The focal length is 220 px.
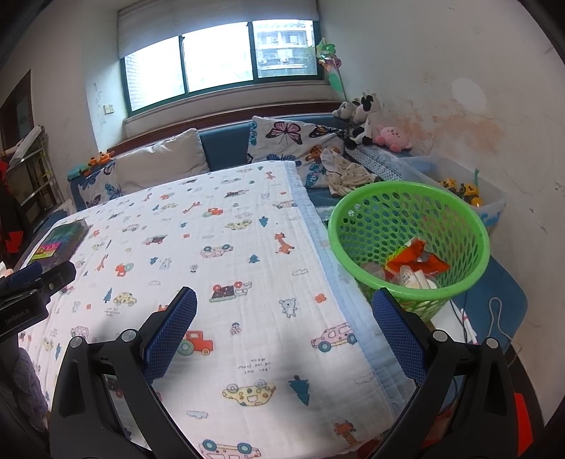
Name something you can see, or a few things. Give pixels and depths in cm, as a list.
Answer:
- trash (415, 263): 35.7 cm
- green plastic basket (357, 226): 41.0 cm

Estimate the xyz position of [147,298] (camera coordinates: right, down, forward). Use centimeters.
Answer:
(-19.9, 10.2, 25.9)

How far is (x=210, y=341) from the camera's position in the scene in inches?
8.15

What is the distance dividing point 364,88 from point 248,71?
3.763ft

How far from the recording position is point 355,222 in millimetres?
401

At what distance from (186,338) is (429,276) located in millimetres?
409

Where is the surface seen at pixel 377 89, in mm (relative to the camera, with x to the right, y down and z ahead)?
(611, -907, 1127)

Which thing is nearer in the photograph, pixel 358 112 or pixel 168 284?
pixel 168 284

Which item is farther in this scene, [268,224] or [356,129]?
[356,129]

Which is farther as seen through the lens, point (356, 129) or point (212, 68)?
point (212, 68)

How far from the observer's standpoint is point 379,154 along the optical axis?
3.497ft

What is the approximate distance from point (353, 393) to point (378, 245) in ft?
1.199

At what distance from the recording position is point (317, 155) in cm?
121.8

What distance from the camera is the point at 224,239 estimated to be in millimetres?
358

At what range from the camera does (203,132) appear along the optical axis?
1228 millimetres

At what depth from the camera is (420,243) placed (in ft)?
1.098

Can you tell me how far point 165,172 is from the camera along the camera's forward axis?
1111mm

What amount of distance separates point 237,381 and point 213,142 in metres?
1.332
